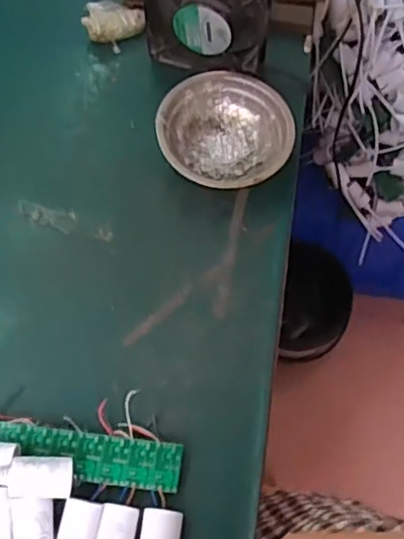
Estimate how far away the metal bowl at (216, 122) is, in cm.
63.6
